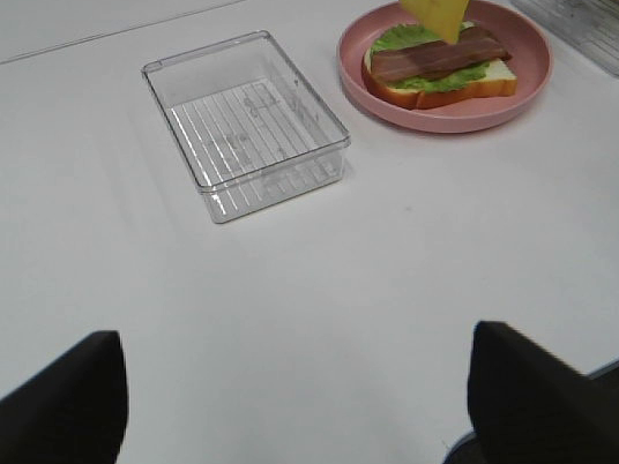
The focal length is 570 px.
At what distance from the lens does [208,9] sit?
2.281 ft

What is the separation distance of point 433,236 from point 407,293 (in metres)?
0.061

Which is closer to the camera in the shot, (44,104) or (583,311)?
(583,311)

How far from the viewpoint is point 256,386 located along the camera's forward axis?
0.381 m

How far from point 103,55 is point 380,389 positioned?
0.487 meters

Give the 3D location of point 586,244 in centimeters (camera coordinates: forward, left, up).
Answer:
(44.9, -21.3, -0.9)

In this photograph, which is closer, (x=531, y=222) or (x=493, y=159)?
(x=531, y=222)

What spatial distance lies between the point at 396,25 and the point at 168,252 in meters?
0.370

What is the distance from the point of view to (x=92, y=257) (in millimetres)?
455

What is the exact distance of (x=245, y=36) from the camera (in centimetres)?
56.8

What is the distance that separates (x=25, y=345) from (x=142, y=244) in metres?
0.112

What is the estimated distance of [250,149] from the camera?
531 mm

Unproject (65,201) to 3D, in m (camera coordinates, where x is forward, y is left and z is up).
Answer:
(0.495, 0.214, 0.027)

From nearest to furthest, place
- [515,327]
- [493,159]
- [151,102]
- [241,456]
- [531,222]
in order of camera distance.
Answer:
[241,456] → [515,327] → [531,222] → [493,159] → [151,102]

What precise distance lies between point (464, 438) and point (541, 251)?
165 millimetres

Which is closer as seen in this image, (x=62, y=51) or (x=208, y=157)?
(x=208, y=157)

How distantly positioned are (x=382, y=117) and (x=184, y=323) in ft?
0.886

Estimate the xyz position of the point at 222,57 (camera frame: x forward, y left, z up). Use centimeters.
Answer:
(56.8, 8.8, 17.6)

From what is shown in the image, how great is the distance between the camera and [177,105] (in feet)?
1.896

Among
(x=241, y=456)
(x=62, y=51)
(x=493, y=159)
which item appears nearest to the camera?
(x=241, y=456)

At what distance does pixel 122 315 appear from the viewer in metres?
0.419

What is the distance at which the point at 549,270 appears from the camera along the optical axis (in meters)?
0.434

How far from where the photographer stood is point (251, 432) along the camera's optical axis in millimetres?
362
